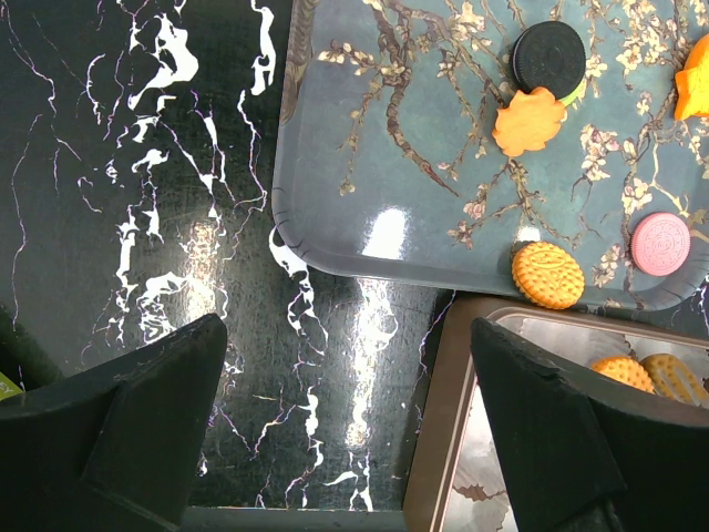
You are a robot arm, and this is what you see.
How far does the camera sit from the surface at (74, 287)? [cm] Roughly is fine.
Estimated at 26 centimeters.
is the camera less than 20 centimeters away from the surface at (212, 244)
No
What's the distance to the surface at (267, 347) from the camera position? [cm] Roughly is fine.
Approximately 28 centimeters.
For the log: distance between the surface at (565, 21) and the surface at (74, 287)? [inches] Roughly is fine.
Approximately 14 inches.
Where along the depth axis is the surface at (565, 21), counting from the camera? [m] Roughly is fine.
0.28 meters from the camera.
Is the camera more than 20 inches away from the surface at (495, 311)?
No
